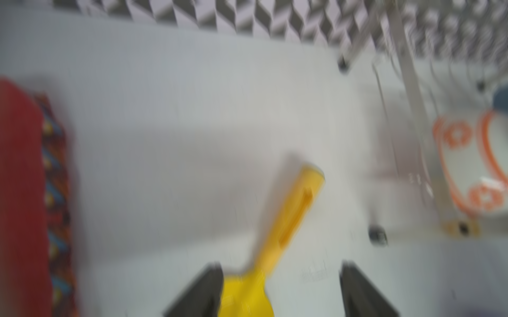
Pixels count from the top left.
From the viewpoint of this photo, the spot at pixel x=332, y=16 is 26.2 cm away.
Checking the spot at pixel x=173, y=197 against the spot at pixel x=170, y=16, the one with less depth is the spot at pixel x=173, y=197.
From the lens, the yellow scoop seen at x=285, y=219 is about 17.3 cm away.
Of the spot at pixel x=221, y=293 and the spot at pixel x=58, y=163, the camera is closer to the spot at pixel x=221, y=293.
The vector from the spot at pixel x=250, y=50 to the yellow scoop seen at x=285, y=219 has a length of 22.7 cm.
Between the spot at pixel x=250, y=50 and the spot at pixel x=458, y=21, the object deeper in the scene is the spot at pixel x=458, y=21.
